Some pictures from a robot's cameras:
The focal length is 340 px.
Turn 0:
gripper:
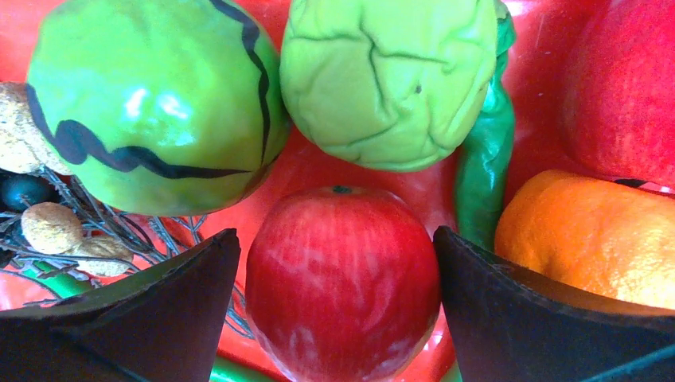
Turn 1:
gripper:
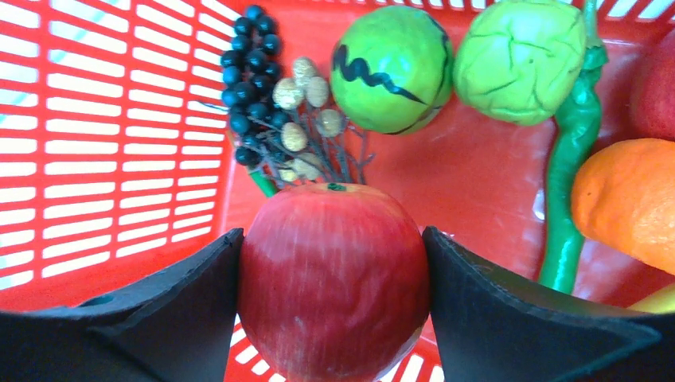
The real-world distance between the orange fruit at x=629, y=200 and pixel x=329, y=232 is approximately 147 mm.
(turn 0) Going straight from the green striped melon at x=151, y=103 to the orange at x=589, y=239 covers 127 mm.
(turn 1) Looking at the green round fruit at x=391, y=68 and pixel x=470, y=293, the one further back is the green round fruit at x=391, y=68.
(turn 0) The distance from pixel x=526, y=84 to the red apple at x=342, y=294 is 114 mm.
